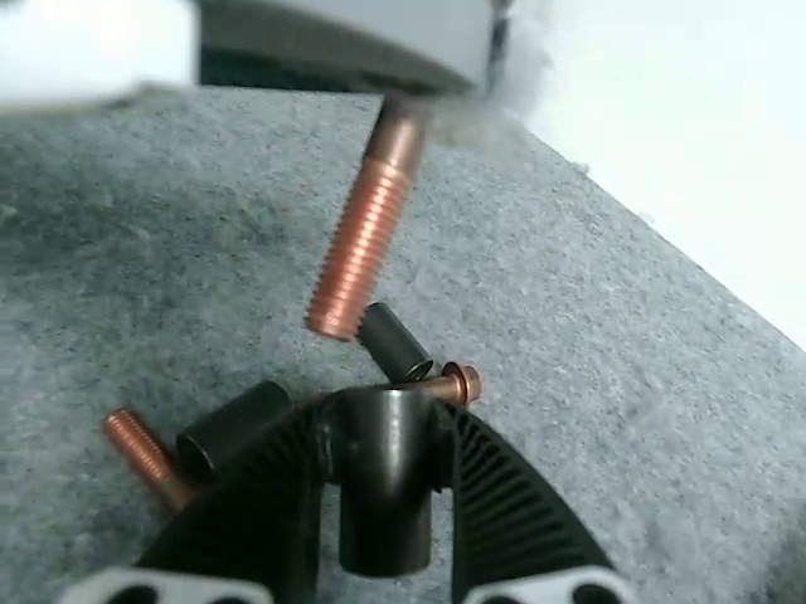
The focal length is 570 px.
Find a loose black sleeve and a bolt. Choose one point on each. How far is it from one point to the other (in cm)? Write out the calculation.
Loose black sleeve: at (393, 344), depth ~ 22.5 cm
Bolt: at (456, 381), depth ~ 22.5 cm
Difference in the image plane ~ 2.9 cm
Depth difference = 22.5 - 22.5 = 0.0 cm
Total distance = sqrt(difference in the image plane**2 + depth difference**2) = sqrt(2.9**2 + 0.0**2) = 2.9 cm
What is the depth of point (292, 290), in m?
0.243
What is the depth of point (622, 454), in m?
0.250
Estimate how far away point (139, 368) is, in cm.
19.0
